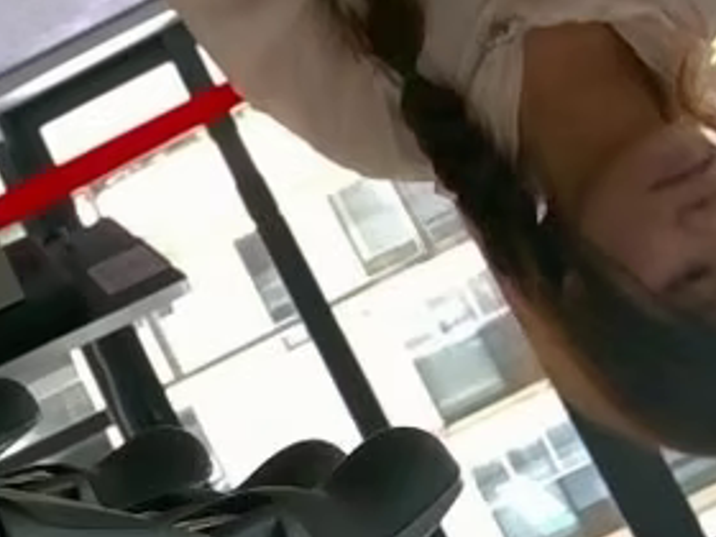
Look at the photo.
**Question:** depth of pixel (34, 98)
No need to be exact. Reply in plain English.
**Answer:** Somewhere near 11ft.

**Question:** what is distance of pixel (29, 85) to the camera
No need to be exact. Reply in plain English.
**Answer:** 11ft from the camera.

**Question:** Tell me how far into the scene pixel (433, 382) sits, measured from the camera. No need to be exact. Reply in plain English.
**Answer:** Roughly 12ft from the viewpoint.

